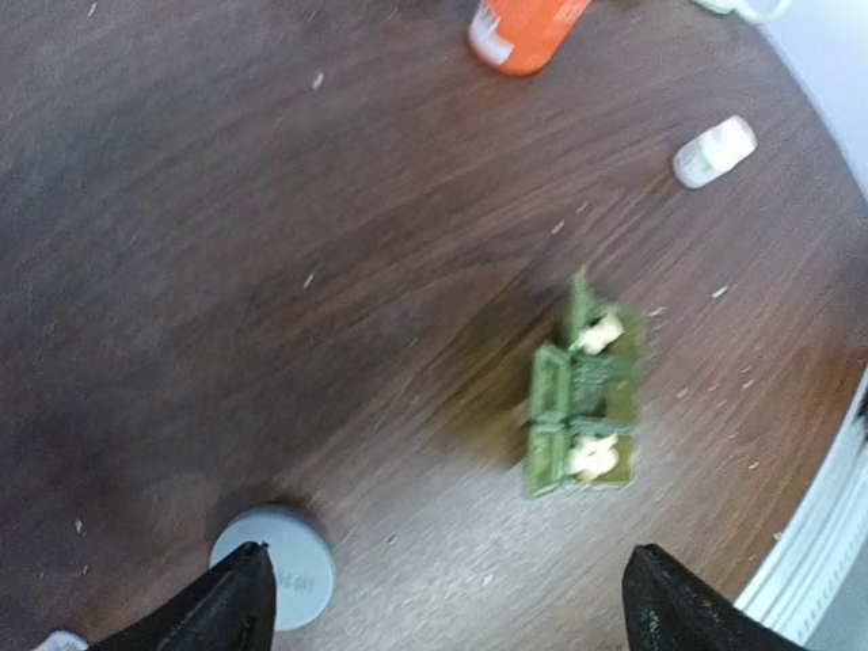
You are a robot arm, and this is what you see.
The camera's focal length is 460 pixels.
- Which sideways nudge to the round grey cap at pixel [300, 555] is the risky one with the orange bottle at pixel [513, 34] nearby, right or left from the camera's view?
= right
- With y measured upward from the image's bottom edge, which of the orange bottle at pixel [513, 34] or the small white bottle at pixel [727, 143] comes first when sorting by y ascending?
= the small white bottle
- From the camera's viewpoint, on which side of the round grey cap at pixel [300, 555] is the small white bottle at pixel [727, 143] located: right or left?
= right
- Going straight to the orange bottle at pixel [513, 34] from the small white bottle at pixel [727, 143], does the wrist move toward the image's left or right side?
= left
